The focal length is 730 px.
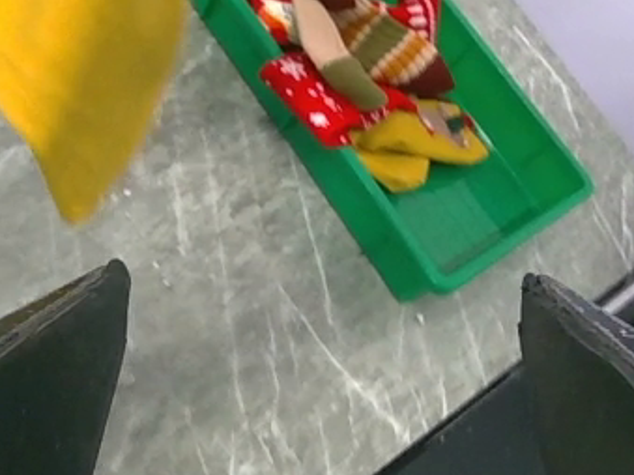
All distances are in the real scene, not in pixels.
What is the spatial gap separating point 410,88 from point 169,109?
22.6cm

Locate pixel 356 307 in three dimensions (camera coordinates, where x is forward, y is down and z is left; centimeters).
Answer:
(56.4, 5.3, -3.1)

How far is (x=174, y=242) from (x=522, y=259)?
329mm

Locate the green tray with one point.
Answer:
(505,223)

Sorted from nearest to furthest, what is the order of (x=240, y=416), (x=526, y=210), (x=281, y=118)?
(x=240, y=416) → (x=281, y=118) → (x=526, y=210)

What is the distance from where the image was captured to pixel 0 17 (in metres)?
0.18

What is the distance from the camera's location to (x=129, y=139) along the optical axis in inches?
8.38

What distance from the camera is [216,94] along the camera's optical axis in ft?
1.98

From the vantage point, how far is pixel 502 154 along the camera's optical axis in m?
0.72

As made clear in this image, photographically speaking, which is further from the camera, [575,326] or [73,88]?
[73,88]

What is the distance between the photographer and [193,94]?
591 mm

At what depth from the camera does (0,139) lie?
500 mm

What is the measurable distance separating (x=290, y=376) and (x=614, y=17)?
0.60 metres

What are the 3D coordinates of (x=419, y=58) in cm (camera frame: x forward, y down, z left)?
(65.1, -16.2, -9.3)

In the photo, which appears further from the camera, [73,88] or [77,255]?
[77,255]

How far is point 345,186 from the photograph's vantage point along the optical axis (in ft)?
1.86

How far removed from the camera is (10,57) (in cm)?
18.0

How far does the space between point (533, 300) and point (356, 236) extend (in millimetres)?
444
